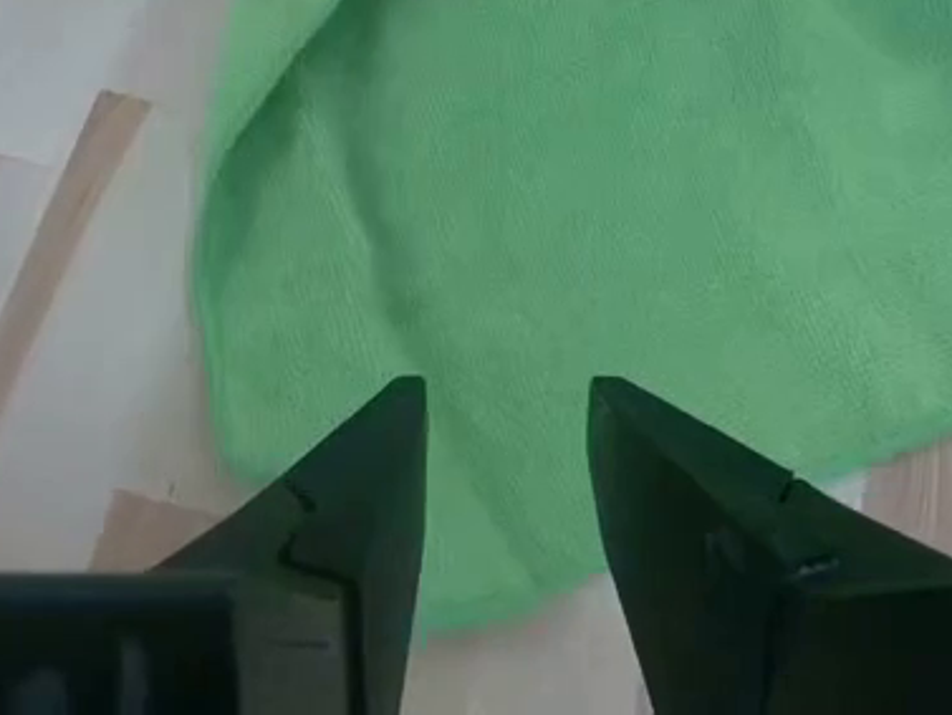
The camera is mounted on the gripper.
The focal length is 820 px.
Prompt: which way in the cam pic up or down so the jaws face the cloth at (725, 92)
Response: The answer is up.

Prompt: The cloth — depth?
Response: Estimated at 23.5 cm.

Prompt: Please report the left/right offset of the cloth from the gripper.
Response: Close to 7.4 cm to the right.

